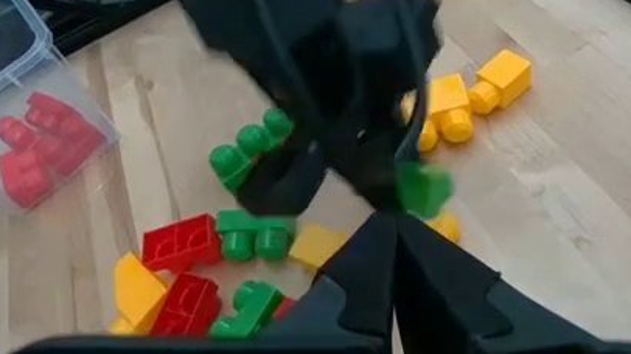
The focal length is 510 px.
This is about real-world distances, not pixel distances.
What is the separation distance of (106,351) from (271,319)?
0.372 meters

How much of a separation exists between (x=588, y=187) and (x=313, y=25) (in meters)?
0.276

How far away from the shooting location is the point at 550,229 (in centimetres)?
37.8

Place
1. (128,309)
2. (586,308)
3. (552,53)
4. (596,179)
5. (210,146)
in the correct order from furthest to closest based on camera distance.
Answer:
(210,146)
(552,53)
(128,309)
(596,179)
(586,308)

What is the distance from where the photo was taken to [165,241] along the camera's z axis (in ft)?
1.461

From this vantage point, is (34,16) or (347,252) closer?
(347,252)

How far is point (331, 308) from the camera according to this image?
0.065 meters

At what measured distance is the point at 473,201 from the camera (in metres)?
0.411

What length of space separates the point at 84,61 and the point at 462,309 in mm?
744

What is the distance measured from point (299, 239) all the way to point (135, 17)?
0.483 meters

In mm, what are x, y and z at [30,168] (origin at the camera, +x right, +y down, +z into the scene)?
(-297, -10, 541)

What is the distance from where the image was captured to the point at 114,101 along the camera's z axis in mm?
634

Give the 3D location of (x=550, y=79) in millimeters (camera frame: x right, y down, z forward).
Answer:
(218, -90, 446)

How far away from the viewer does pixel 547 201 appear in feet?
1.280

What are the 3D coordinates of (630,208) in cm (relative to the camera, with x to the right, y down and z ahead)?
(23.9, 2.4, 36.6)

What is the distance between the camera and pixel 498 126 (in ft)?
1.442

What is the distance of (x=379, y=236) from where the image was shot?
90 mm

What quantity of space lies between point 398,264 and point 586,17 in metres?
0.491

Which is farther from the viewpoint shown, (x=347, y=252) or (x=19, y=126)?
(x=19, y=126)

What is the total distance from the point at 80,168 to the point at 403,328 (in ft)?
1.858

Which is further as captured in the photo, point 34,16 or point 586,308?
point 34,16

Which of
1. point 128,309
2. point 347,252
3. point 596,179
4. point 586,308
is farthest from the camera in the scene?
point 128,309

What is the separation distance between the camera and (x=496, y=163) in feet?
1.383
